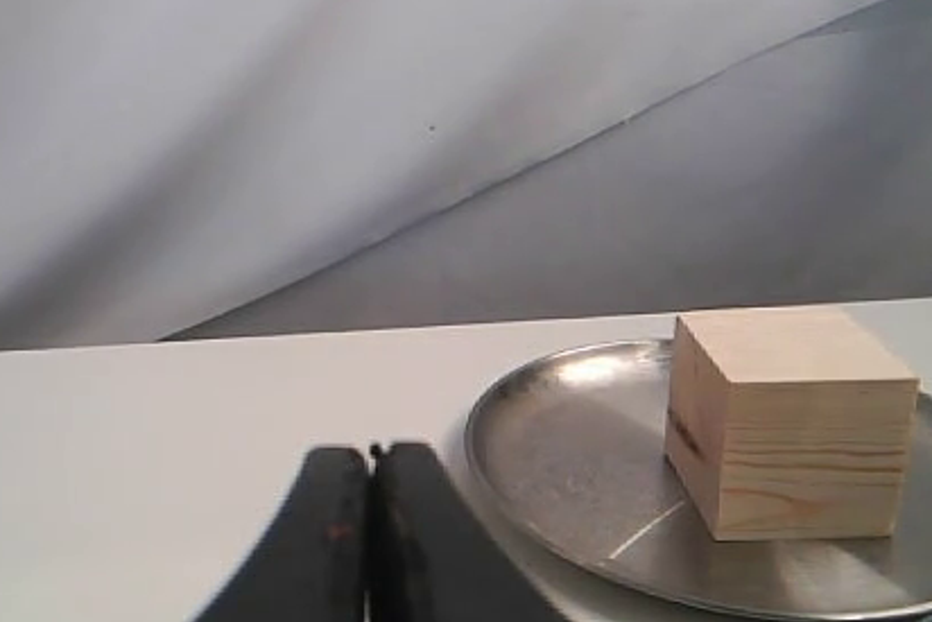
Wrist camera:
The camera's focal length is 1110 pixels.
Input: Let me know the depth of the plate. In meters, please.
Output: 0.463m.
Input: How broad is the cube? In meters, please.
Output: 0.088m.
Input: Estimate how far from the lens the cube is. In meters, please.
Output: 0.372m.
Input: Please compute the straight-line distance between the plate located at (544,442) and the cube located at (792,424). In meters, please.
Output: 0.115m.
